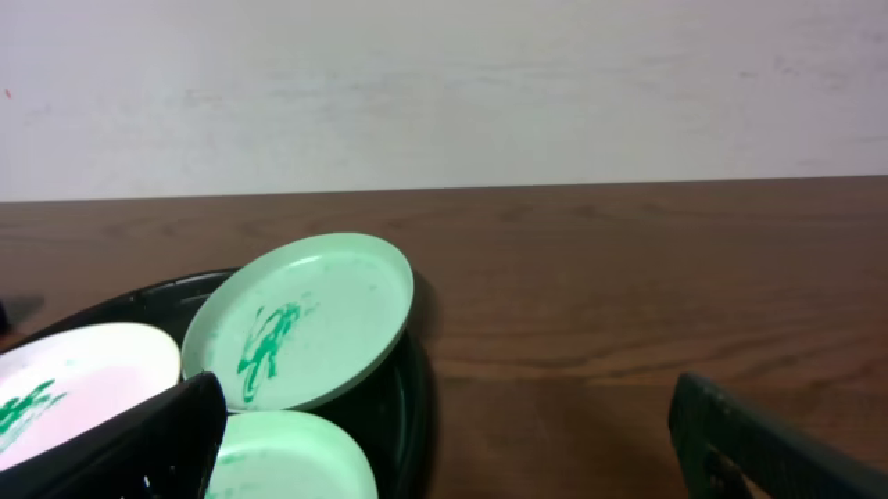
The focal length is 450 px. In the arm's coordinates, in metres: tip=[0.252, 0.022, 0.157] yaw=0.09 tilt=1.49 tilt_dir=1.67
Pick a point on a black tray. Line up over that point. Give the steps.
Black tray: at (380, 410)
Going straight down, the gripper lands: below the image
Gap right in the image ≈ -0.058 m
Gap up in the image ≈ 0.141 m
Image right, in the arm's axes = (cos(yaw), sin(yaw)) = (cos(0.09), sin(0.09)) = (0.996, 0.090)
Image up, in the arm's axes = (-sin(yaw), cos(yaw)) = (-0.090, 0.996)
Move = gap right × image right + gap up × image up = -0.058 × (0.996, 0.090) + 0.141 × (-0.090, 0.996) = (-0.070, 0.135) m
New position = tip + move = (0.252, 0.022) + (-0.070, 0.135) = (0.182, 0.157) m
Length of the move = √((-0.070)² + 0.135²) = 0.152 m
Lined up to begin with (within 0.02 m)? 0.152 ≥ 0.02, so no
